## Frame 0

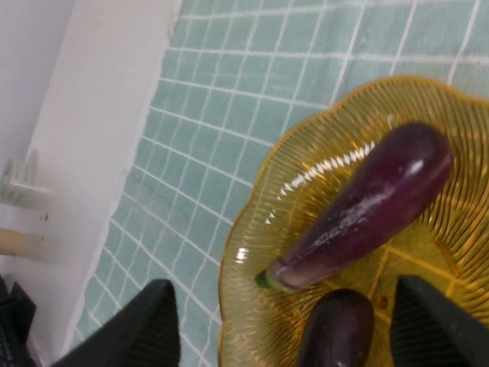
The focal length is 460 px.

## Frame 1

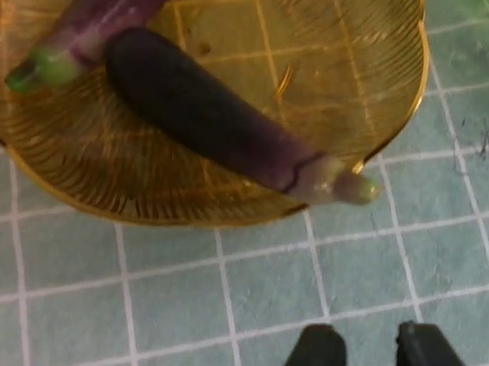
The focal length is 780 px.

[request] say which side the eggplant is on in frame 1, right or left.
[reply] left
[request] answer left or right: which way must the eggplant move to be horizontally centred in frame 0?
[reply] left
